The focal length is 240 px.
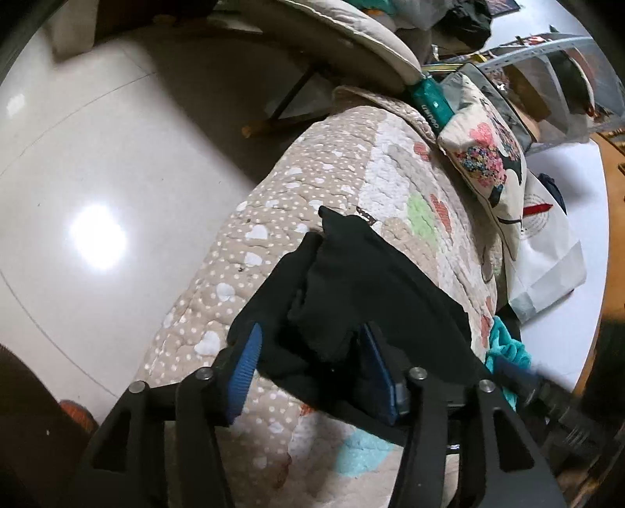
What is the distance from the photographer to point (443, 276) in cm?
32.0

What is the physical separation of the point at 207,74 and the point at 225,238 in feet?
2.40

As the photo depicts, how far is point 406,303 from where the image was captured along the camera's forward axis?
6.77 inches

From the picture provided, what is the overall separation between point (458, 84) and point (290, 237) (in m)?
0.73

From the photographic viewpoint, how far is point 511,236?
0.42 m

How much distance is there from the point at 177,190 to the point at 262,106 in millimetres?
399

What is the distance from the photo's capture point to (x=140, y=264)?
14.79 inches

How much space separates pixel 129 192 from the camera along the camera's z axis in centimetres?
36.9

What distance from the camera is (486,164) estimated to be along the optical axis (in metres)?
0.36

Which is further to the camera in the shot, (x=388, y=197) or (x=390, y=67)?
(x=390, y=67)

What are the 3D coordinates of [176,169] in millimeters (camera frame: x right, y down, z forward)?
(-302, -211, 446)

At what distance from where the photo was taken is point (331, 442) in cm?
13.0

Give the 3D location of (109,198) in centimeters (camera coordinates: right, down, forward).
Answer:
(-40.1, -12.9, 33.6)

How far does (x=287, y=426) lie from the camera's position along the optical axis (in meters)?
0.12

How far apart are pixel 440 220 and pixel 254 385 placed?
1.202 feet

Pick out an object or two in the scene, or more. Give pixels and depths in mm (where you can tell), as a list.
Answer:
- quilt (313, 176): 228 mm
- floor (98, 156)

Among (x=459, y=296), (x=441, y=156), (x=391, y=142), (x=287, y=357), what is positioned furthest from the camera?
(x=441, y=156)

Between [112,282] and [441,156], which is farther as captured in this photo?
[441,156]
